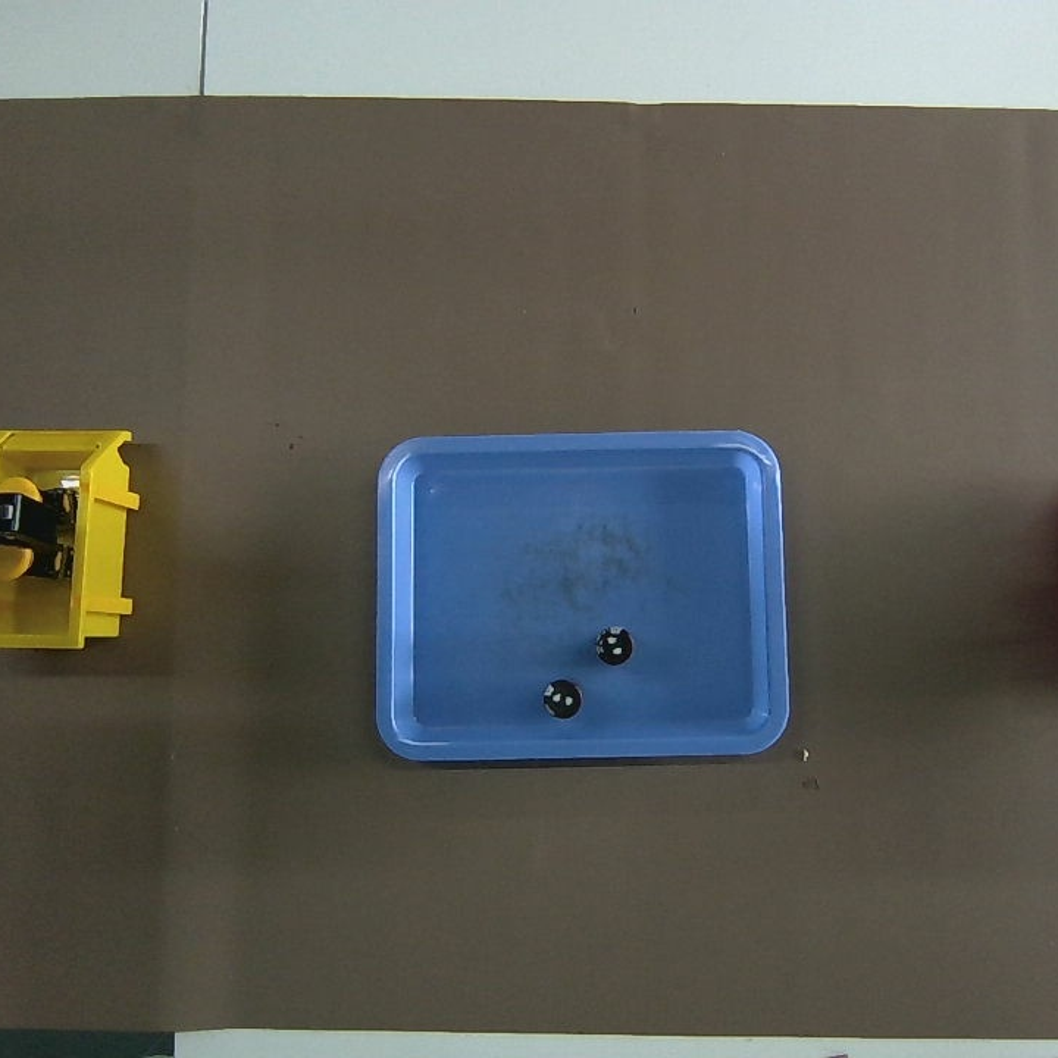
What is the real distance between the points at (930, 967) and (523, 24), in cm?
88.7
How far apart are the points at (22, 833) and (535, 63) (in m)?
0.790
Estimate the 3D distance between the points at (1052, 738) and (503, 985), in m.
0.496
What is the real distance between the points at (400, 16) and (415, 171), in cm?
15.2
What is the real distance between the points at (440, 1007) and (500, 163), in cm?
71.4
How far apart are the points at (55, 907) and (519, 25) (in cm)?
85.2
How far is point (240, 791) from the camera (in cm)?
83.4
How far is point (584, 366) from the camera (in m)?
0.877
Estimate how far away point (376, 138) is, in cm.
89.0
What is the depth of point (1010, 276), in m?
0.881
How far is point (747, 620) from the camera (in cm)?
84.4
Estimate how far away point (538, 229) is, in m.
0.886
